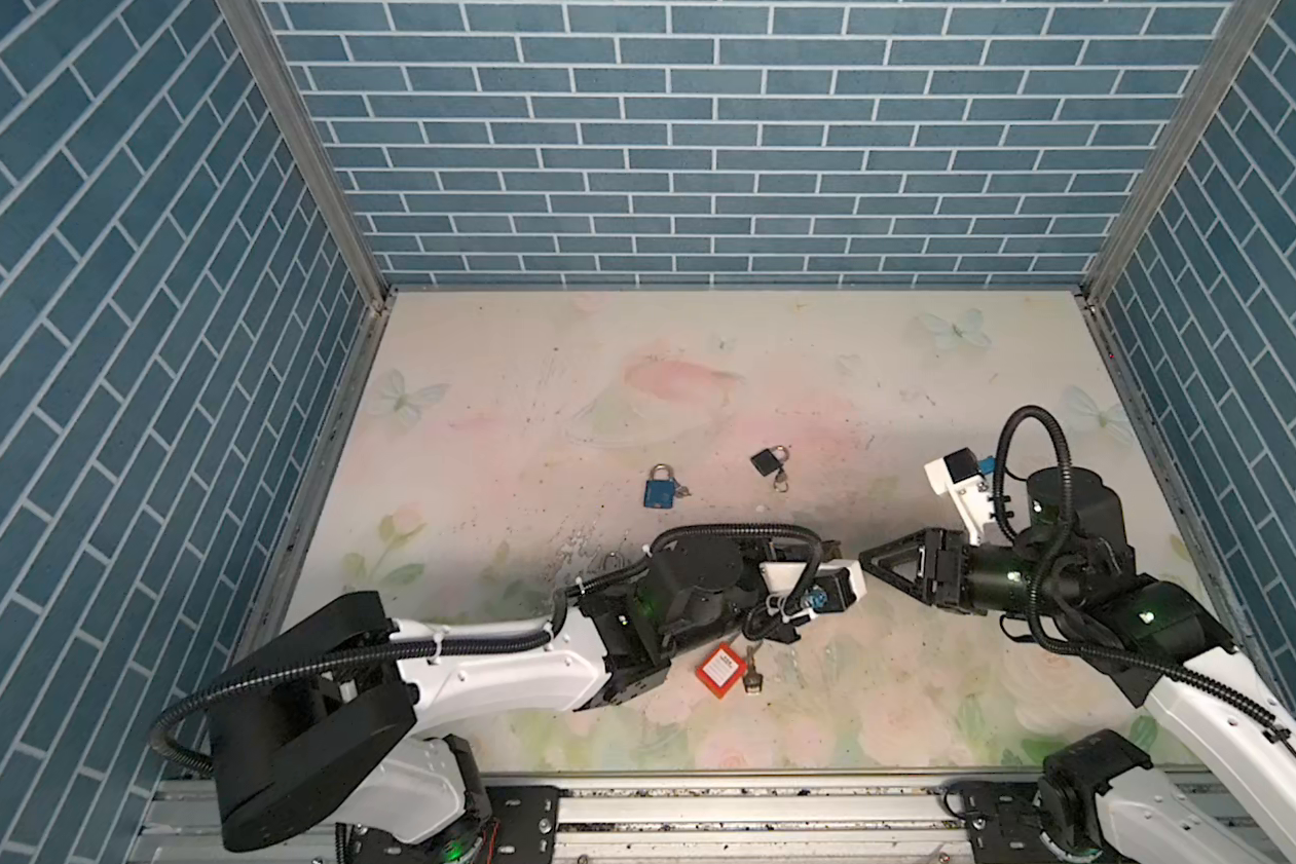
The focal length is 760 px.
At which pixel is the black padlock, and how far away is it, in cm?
(767, 461), 101.9 cm
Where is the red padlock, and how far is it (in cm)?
(721, 670), 83.8 cm
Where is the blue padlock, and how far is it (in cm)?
(659, 490), 98.6 cm
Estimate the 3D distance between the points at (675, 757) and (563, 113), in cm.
80.2
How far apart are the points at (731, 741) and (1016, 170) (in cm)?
85.4
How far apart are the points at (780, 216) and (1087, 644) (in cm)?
75.7
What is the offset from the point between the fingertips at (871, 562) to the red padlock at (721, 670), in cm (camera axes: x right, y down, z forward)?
-14.4, 14.7, 10.0
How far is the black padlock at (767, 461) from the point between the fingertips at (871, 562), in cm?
29.8
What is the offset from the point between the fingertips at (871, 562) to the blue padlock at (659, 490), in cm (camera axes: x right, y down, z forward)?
-22.3, -2.7, 24.8
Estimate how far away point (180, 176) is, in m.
0.81
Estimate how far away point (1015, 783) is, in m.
0.78
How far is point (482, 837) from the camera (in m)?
0.74
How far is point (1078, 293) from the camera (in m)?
1.27
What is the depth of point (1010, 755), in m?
0.80
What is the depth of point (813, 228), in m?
1.18
